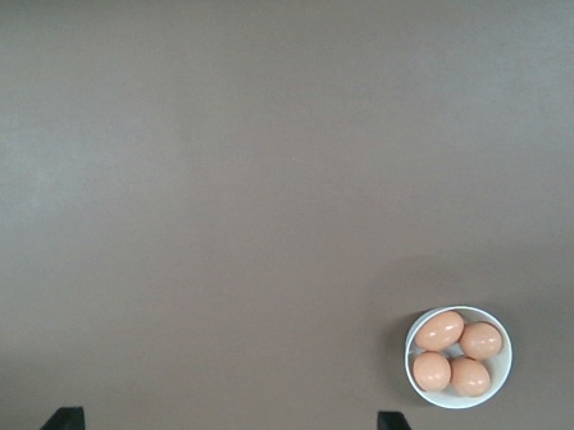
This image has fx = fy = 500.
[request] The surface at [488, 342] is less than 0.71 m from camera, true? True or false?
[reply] true
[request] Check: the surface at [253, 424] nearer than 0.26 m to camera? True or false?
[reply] false
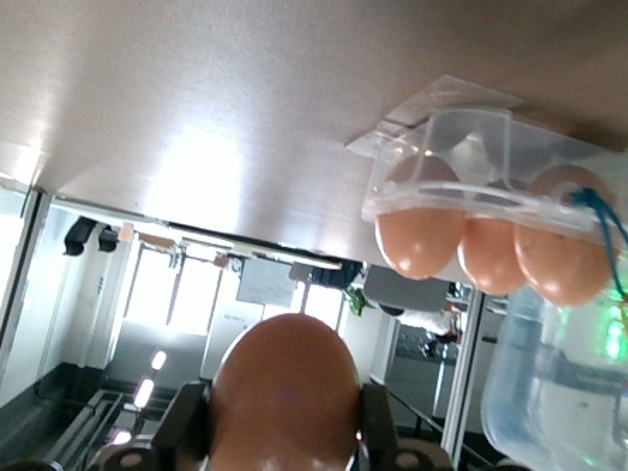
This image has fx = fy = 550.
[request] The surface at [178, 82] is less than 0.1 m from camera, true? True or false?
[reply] false
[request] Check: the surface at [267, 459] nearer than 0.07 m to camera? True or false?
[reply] false
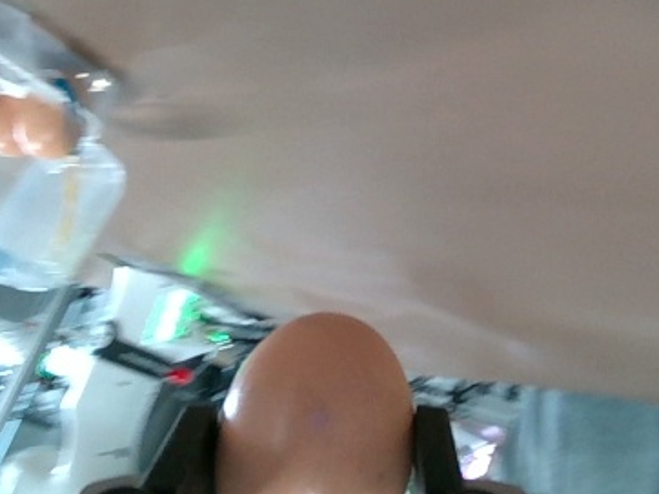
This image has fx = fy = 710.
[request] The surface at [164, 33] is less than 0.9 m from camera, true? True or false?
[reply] true
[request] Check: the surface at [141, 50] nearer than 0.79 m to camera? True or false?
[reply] true
